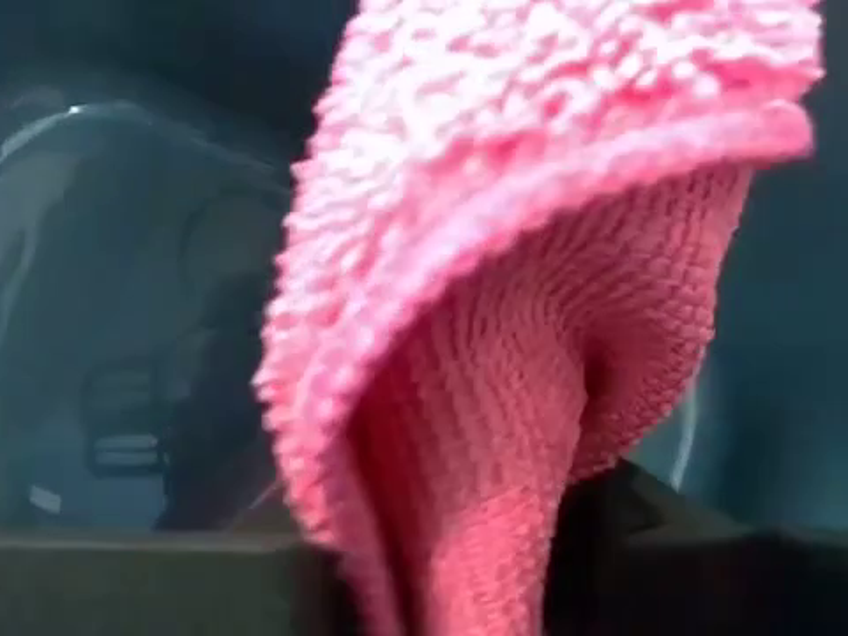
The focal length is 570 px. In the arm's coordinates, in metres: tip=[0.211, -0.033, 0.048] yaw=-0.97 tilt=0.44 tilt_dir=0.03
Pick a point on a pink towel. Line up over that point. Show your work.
Pink towel: pixel (546, 302)
Spot straight below the gripper: (389, 392)
Gap right in the picture ≈ -0.007 m (as if seen from straight overhead; perspective puts the point's pixel right of the landing spot)
Gap up in the picture ≈ 0.020 m
Picture right, in the arm's axes = (cos(yaw), sin(yaw)) = (cos(-0.97), sin(-0.97)) = (0.565, -0.825)
Picture up, in the arm's axes = (-sin(yaw), cos(yaw)) = (0.825, 0.565)
Move = gap right × picture right + gap up × picture up = -0.007 × (0.565, -0.825) + 0.020 × (0.825, 0.565) = (0.013, 0.017) m
Goal = tip + move = (0.211, -0.033) + (0.013, 0.017) = (0.224, -0.016) m
Distance to move = √(0.013² + 0.017²) = 0.021 m
Lined up before moving (within 0.02 m)? 0.021 ≥ 0.02, so no
